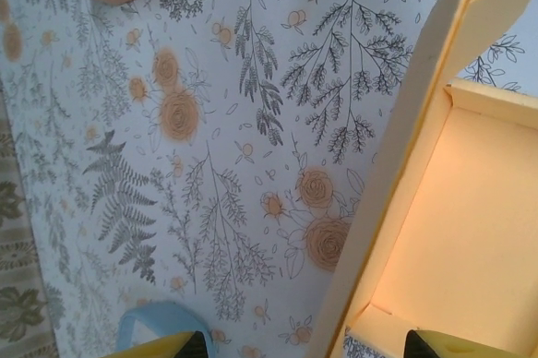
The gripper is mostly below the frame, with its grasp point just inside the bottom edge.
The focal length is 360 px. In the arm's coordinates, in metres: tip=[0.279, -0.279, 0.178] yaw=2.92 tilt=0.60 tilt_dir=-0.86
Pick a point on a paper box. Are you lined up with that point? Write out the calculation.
Paper box: pixel (468, 246)
Where the gripper would land if it went straight down: (421, 245)
Gap right in the image ≈ 0.026 m
Gap up in the image ≈ 0.001 m
Image right, in the arm's axes = (cos(yaw), sin(yaw)) = (cos(2.92), sin(2.92)) = (-0.976, 0.220)
Image up, in the arm's axes = (-sin(yaw), cos(yaw)) = (-0.220, -0.976)
Move = gap right × image right + gap up × image up = 0.026 × (-0.976, 0.220) + 0.001 × (-0.220, -0.976) = (-0.026, 0.005) m
Target = tip + move = (0.279, -0.279) + (-0.026, 0.005) = (0.253, -0.274) m
Length of the move = √((-0.026)² + 0.005²) = 0.026 m
Lined up (within 0.02 m)? 0.026 ≥ 0.02, so no
